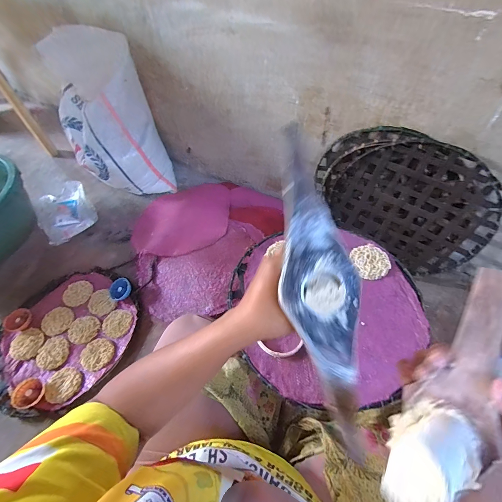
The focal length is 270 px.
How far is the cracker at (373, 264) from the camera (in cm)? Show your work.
Endpoints: (362, 245), (380, 279)
Real size ≈ 8.0 cm
Size in the image = √((380 − 362)² + (279 − 245)²) = 38 px
Depth = focal length × real size / size in the image = 270 × 8.0 / 38 = 56.8 cm
